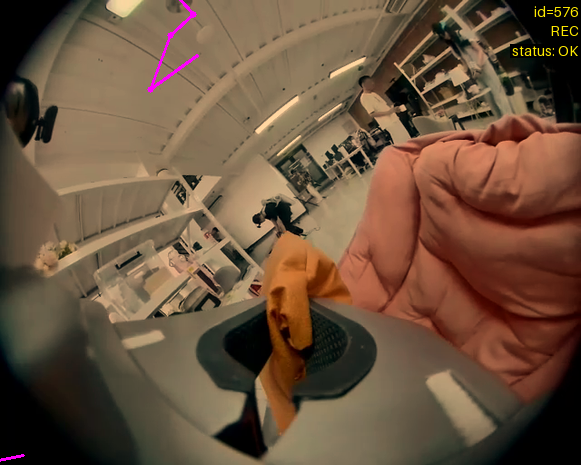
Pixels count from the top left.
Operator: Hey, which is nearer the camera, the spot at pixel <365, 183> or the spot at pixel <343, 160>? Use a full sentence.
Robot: Of the spot at pixel <365, 183> and the spot at pixel <343, 160>, the shallower in depth is the spot at pixel <365, 183>.
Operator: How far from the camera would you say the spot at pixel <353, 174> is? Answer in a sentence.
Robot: The distance from the camera to the spot at pixel <353, 174> comes out to 13.5 feet.
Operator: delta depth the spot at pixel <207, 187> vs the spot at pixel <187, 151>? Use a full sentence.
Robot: Taking the spot at pixel <187, 151> as the reference, the spot at pixel <207, 187> is farther away by 5.6 feet.
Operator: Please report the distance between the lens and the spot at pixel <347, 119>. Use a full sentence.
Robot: The range from the camera to the spot at pixel <347, 119> is 14.4 feet.
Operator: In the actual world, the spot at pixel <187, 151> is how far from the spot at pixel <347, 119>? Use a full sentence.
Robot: Going straight from the spot at pixel <187, 151> to the spot at pixel <347, 119> covers 18.4 feet.
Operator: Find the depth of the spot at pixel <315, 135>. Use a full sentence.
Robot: The camera is separated from the spot at pixel <315, 135> by 15.1 feet.
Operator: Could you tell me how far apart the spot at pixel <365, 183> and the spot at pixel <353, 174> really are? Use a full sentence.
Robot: A straight line from the spot at pixel <365, 183> to the spot at pixel <353, 174> would be 4.7 feet long.
